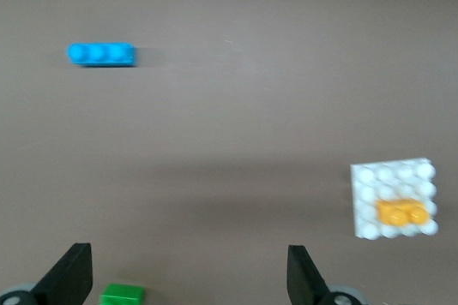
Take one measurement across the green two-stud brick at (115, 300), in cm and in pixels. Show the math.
Physical span ≈ 7.4 cm
Opposite edges: (99, 298), (142, 304)
Span in the image = √((142 - 99)² + (304 - 298)²) = 43 px
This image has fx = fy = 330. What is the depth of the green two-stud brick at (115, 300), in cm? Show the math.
Distance = focal length × physical span / span in the image = 330 × 7.4 / 43 = 56.8 cm
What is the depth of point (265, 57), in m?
0.557
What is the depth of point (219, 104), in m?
0.566
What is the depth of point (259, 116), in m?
0.565
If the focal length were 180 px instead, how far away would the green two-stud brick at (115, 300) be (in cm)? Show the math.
Distance = focal length × physical span / span in the image = 180 × 7.4 / 43 = 31.0 cm
